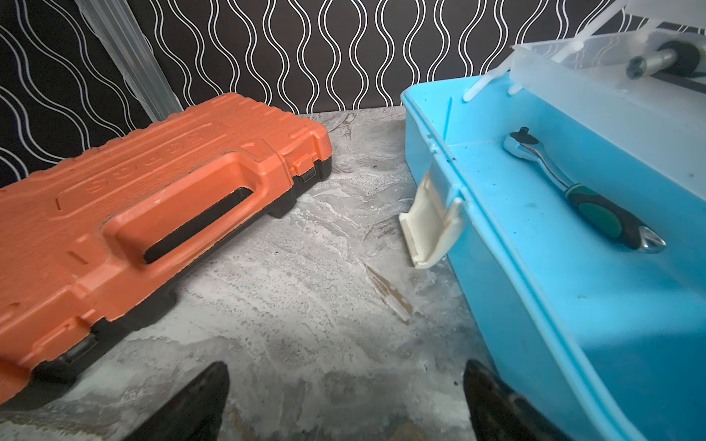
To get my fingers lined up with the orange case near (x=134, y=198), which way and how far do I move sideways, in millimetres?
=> left 158 mm
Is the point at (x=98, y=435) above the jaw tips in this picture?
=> no
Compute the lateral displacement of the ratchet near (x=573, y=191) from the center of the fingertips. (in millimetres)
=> right 193 mm
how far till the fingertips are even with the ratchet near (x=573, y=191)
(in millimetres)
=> 132 mm
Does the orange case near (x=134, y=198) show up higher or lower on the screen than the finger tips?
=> higher
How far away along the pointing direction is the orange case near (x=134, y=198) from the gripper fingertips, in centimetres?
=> 10.4 cm
